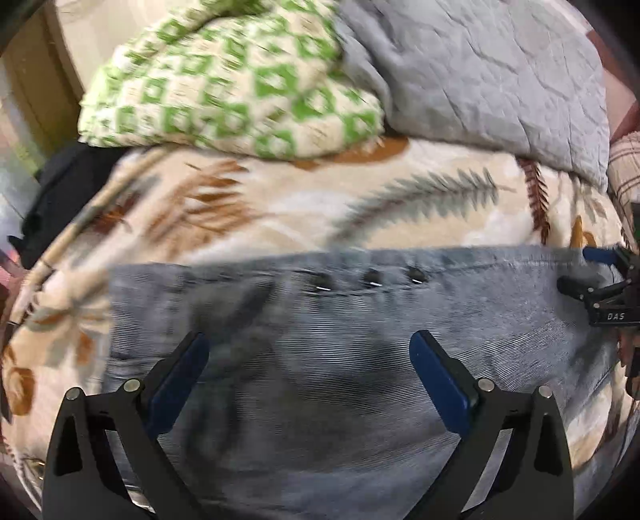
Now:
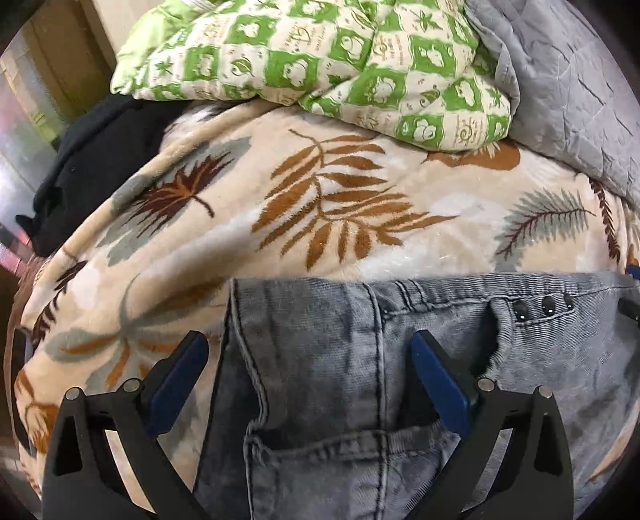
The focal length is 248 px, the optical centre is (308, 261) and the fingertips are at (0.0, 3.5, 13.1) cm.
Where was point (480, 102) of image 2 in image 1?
[333, 106]
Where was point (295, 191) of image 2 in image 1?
[170, 210]
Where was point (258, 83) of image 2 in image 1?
[159, 132]
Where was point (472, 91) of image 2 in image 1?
[324, 98]
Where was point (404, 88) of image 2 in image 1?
[249, 116]
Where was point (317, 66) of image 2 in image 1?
[192, 113]
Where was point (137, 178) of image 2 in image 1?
[89, 208]
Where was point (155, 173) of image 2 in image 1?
[101, 204]
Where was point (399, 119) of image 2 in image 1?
[254, 142]
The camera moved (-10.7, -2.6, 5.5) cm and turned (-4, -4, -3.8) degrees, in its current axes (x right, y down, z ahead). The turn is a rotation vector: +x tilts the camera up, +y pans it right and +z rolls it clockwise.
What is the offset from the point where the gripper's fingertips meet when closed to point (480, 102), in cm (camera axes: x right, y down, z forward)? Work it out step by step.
Same point in image 1: (333, 106)
Lens distortion: too large to triangulate
Estimated depth ≈ 14.9 cm
Right of the camera ≈ 15.9 cm
Down from the camera ≈ -14.6 cm
Offset = (right, down, depth) − fingertips = (15.9, -14.6, 14.9) − (0.0, 3.5, 13.1) = (15.9, -18.1, 1.8) cm
If I closed now, would that point be between the fingertips? no
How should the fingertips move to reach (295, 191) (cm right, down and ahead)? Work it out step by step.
Same point in image 1: (170, 210)
Lens distortion: too large to triangulate
Estimated depth ≈ 16.3 cm
Right of the camera ≈ -0.9 cm
Down from the camera ≈ -4.8 cm
Offset = (right, down, depth) − fingertips = (-0.9, -4.8, 16.3) − (0.0, 3.5, 13.1) = (-0.9, -8.3, 3.2) cm
If I closed now, would that point be between the fingertips? no
